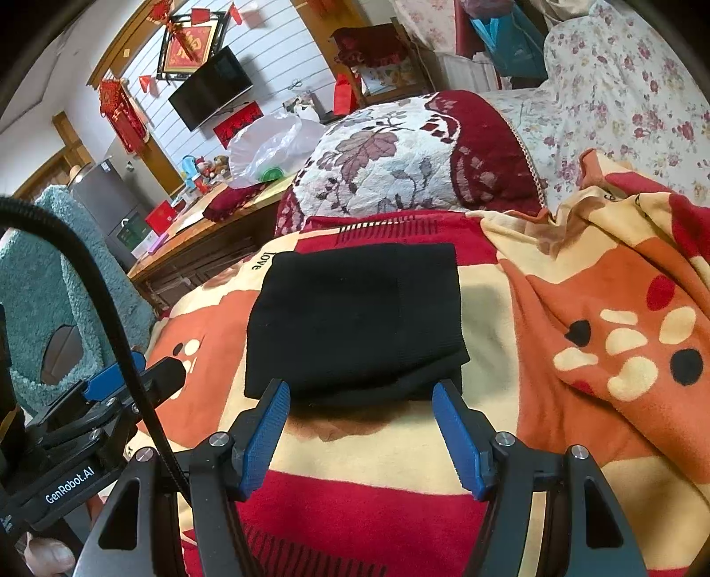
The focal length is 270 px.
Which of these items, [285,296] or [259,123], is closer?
[285,296]

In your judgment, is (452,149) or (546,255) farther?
(452,149)

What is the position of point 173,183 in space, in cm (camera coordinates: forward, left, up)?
(205.0, 183.0, 131.1)

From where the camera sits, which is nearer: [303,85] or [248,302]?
[248,302]

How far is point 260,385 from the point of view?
0.232 meters

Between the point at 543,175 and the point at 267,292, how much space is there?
45.4 centimetres

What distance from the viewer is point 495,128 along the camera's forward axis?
1.147 feet

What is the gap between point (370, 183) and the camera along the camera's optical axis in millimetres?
441

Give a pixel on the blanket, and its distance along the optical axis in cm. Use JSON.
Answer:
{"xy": [554, 426], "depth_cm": 17.0}

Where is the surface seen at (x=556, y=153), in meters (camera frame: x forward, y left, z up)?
(0.311, -0.337, 0.272)

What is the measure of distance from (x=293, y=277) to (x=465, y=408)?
202 millimetres

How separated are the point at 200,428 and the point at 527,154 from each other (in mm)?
631

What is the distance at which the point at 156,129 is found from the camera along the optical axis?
62.03 inches

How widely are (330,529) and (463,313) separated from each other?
0.235 metres

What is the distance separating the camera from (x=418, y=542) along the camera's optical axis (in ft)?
0.486

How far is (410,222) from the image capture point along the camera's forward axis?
0.395 m

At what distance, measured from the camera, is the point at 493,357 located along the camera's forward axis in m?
0.225

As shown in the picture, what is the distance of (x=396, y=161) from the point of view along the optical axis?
41.4 centimetres

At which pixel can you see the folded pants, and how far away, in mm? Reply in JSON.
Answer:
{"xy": [355, 319], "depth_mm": 225}
